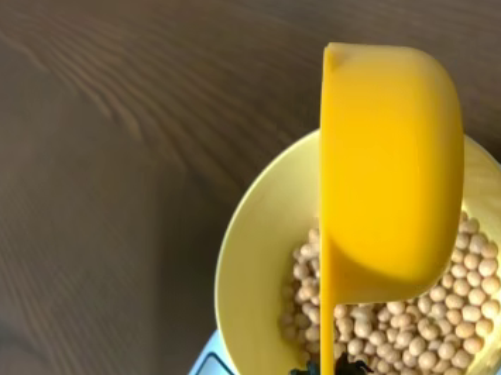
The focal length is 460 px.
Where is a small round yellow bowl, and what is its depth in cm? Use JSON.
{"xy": [273, 219], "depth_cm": 20.2}
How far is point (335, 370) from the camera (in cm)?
9.0
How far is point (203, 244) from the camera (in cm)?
31.5
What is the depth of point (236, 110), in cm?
34.4
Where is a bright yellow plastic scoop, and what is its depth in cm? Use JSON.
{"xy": [393, 124], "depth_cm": 9.5}
